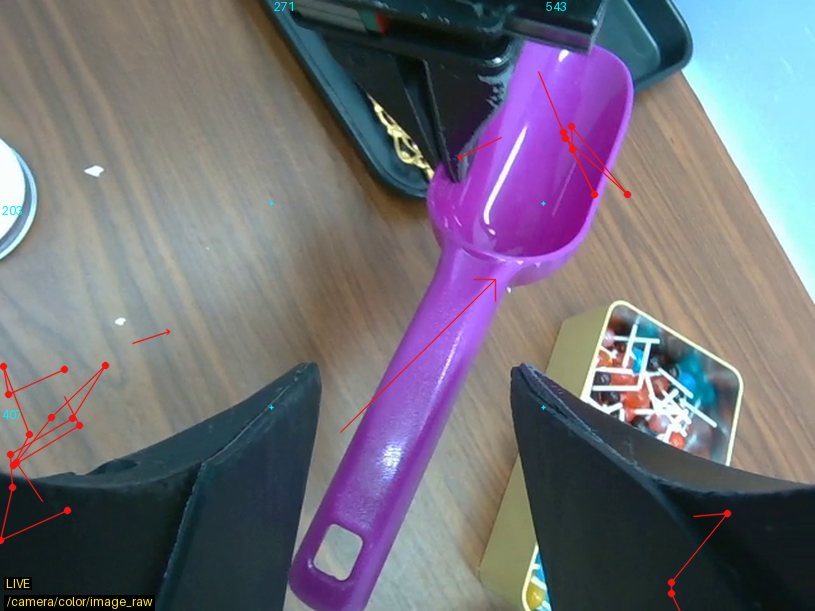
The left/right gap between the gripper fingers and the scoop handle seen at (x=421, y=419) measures 2 mm to the right.
